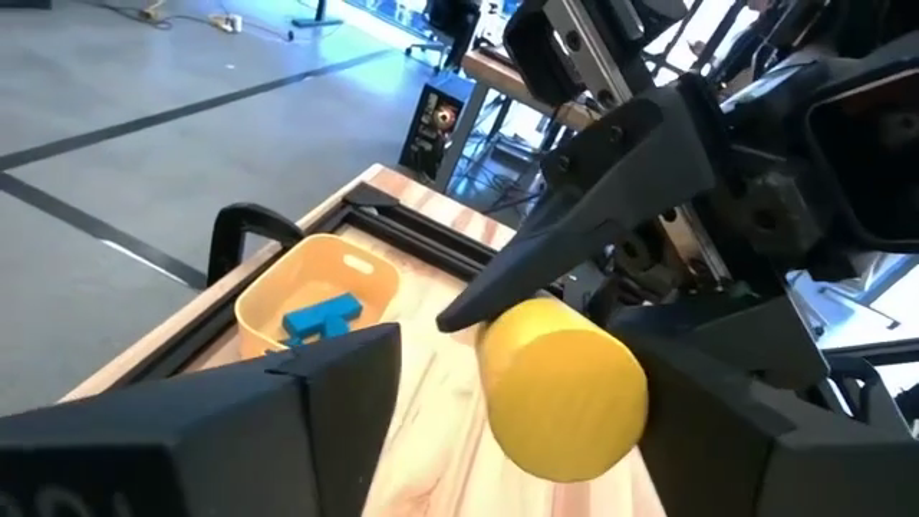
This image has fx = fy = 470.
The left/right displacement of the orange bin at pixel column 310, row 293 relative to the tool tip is 16.7 centimetres left.
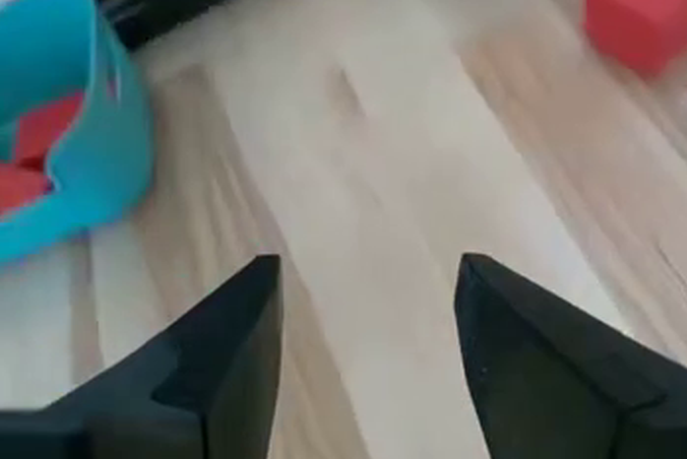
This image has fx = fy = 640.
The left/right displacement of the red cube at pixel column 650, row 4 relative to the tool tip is 9.9 centimetres right.
